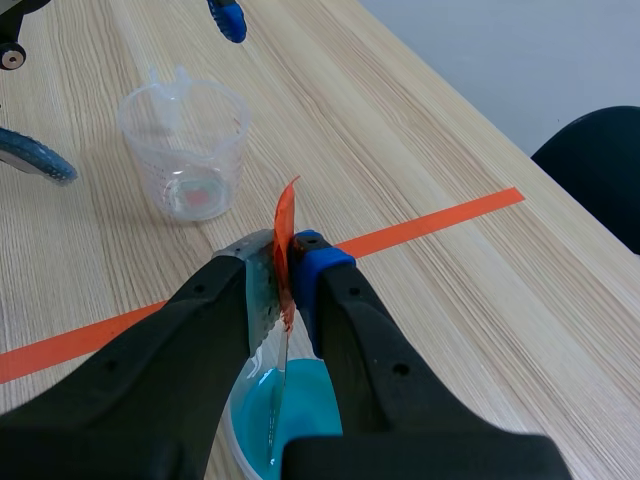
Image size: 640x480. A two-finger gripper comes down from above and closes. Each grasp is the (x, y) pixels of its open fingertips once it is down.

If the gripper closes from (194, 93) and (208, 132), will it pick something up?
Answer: Yes

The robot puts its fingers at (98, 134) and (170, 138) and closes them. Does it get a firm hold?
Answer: Yes

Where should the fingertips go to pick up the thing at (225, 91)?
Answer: [[207, 151], [261, 186]]

